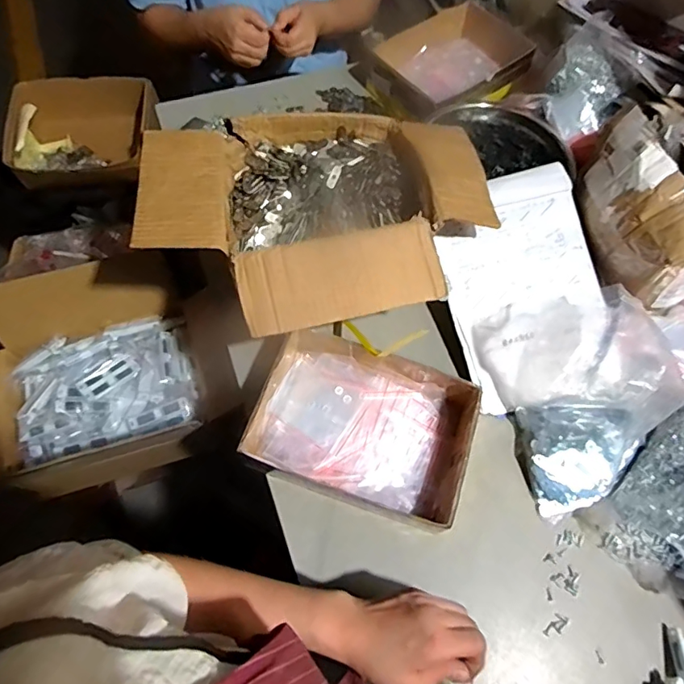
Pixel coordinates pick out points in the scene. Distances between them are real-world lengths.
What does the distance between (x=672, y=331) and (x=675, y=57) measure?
0.418 meters

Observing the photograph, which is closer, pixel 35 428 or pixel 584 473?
pixel 584 473

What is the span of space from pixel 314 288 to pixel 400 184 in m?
0.233

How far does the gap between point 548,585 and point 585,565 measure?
0.168ft

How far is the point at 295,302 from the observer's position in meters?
0.549

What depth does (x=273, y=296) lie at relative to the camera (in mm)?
546

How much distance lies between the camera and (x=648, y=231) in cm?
62.6

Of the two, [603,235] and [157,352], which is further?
[157,352]

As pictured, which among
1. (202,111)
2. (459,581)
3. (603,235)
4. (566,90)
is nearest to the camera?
(459,581)

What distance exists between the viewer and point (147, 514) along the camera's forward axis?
117.6cm

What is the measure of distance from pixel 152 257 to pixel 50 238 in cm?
35.8

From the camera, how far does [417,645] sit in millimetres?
427

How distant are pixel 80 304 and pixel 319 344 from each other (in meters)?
0.446

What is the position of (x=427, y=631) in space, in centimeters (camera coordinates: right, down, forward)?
(7.3, 24.8, 42.9)

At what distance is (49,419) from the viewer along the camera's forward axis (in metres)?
0.797

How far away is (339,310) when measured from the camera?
55.7 centimetres

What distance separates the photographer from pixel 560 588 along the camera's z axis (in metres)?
0.574

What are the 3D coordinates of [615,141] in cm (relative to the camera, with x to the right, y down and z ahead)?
(35.5, -26.0, 64.8)

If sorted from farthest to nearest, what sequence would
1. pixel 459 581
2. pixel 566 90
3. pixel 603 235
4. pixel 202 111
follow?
pixel 202 111 → pixel 566 90 → pixel 603 235 → pixel 459 581

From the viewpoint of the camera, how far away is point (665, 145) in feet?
2.022

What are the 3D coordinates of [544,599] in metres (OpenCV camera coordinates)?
(0.231, 0.294, 0.569)

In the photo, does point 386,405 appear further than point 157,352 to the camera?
No

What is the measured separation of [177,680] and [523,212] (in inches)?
26.17
